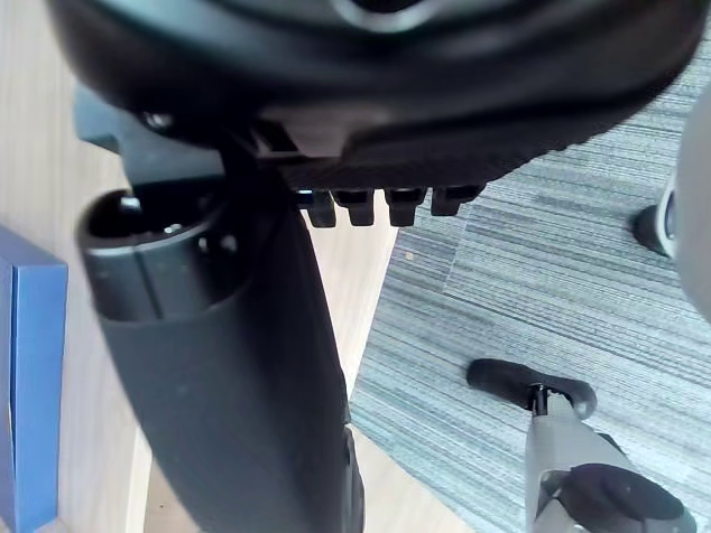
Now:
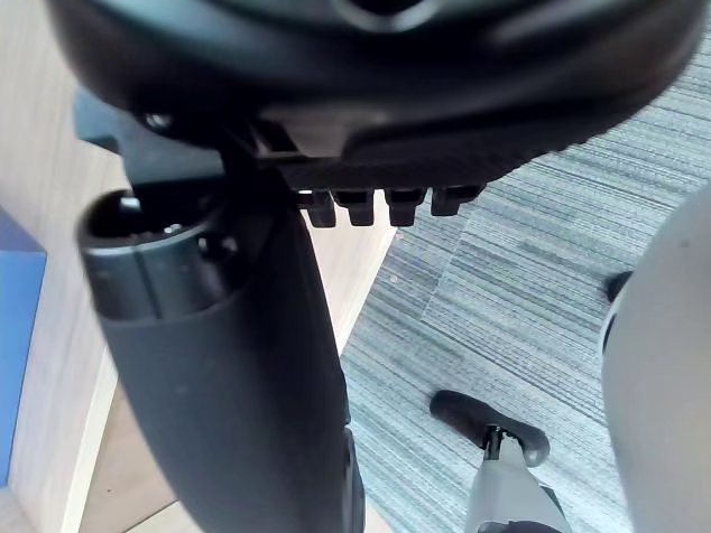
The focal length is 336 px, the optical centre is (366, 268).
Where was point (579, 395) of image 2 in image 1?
[618, 340]
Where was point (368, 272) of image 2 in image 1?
[381, 258]
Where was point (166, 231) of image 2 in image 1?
on the gripper
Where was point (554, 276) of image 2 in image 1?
[575, 224]
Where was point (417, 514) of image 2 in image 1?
[470, 488]
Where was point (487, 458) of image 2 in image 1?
[535, 415]
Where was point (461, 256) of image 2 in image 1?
[476, 221]
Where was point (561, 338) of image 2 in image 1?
[592, 286]
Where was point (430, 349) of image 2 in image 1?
[457, 320]
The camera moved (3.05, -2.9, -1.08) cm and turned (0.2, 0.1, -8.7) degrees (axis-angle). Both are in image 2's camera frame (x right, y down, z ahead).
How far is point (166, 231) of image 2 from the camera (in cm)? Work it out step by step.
Match in image 1: it moves with the camera, so can't triangulate
Estimated depth ≈ 4.6 cm
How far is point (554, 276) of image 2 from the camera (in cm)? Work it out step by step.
Match in image 1: (575, 224)
Lens distortion: small
Corrected for the turn = (575, 224) rotated by (-0.2, -0.1, 8.7) degrees = (578, 257)
Disparity in x = 578 - 554 = 24 px
Pixels from centre = 578 - 366 = 212 px
Depth = (focal length * move right - pixels from centre * move ahead) / disparity = (336 * 3.05 - 212 * (-1.08)) / 24 = (1024.8 - (-228.96)) / 24 = 1253.76 / 24 = 52.2 cm
